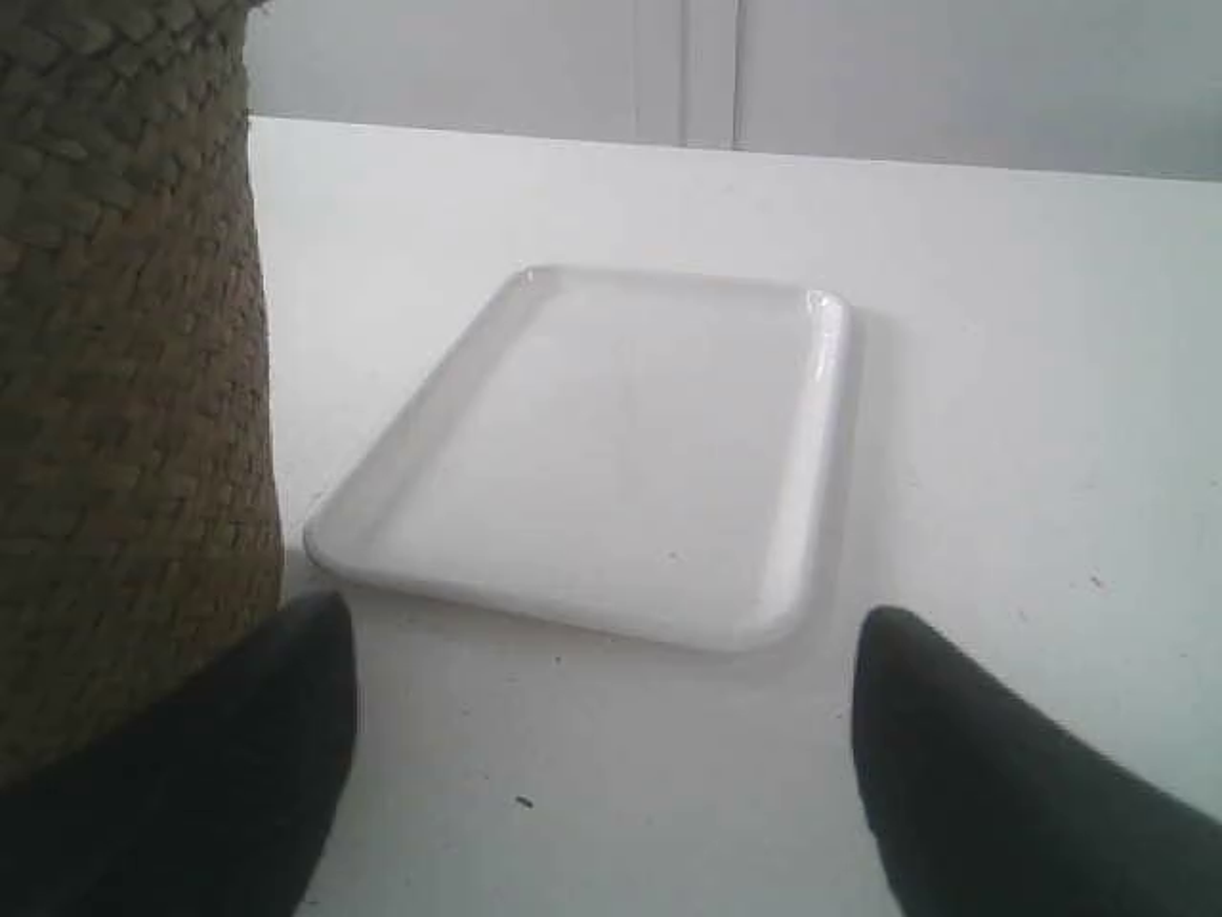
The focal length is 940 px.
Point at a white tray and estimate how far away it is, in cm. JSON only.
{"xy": [608, 463], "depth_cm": 40.6}
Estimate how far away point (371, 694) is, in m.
0.321
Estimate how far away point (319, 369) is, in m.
0.480
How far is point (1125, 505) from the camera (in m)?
0.364
